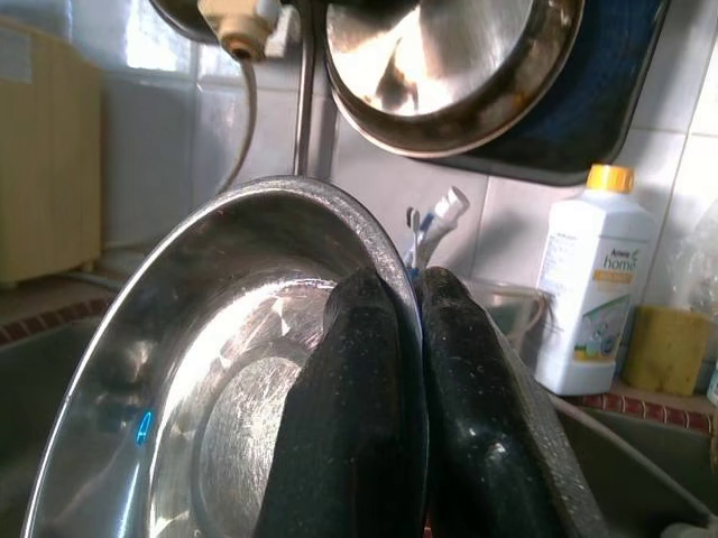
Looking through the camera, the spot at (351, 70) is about 18.7 in away.
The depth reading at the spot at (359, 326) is 2.8 in.
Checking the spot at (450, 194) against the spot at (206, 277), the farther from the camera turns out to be the spot at (450, 194).
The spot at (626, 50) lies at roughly 16.7 in from the camera.
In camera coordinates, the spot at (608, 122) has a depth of 17.5 in.
